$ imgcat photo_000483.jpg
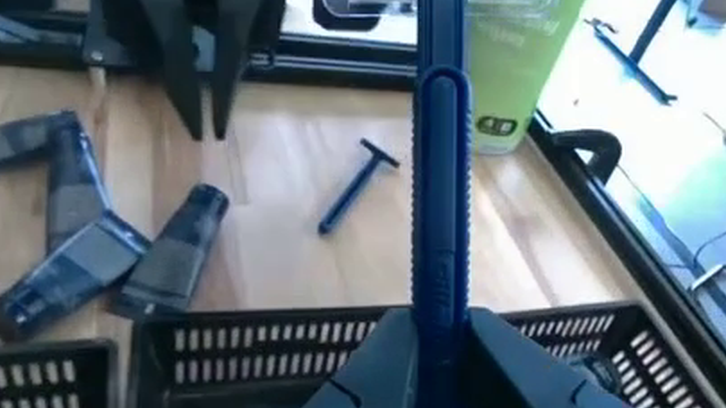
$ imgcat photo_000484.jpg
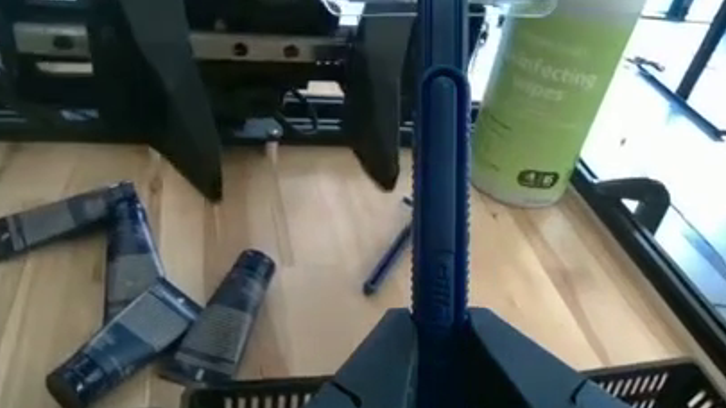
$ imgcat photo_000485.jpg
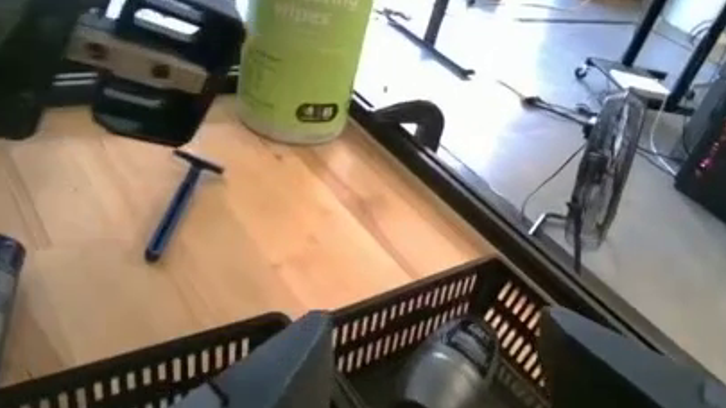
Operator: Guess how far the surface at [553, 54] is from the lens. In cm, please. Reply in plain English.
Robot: The distance between the lens and the surface at [553, 54] is 391.0cm.
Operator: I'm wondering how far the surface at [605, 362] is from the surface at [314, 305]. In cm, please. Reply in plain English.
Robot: Taking depth into account, the surface at [314, 305] and the surface at [605, 362] are 31.0cm apart.
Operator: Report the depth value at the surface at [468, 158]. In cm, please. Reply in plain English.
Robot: The camera's distance to the surface at [468, 158] comes out to 243.7cm.
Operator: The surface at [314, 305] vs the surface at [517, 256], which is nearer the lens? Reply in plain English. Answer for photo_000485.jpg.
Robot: Of the surface at [314, 305] and the surface at [517, 256], the one in front from the camera's view is the surface at [314, 305].
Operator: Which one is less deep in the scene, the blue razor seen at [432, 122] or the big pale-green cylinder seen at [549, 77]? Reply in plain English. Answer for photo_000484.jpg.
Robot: Between the blue razor seen at [432, 122] and the big pale-green cylinder seen at [549, 77], the one more in the foreground is the blue razor.
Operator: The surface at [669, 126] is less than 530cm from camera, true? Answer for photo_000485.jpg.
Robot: yes
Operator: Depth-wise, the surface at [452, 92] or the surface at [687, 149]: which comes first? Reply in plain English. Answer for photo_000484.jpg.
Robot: Out of the surface at [452, 92] and the surface at [687, 149], closest to the camera is the surface at [452, 92].
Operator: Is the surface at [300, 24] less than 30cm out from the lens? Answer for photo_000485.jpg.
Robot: no
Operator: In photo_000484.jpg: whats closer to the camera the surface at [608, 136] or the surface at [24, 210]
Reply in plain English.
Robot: In the comparison between the surface at [608, 136] and the surface at [24, 210], the closer to the camera is the surface at [24, 210].
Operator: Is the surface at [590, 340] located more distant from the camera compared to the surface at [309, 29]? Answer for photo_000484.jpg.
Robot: yes
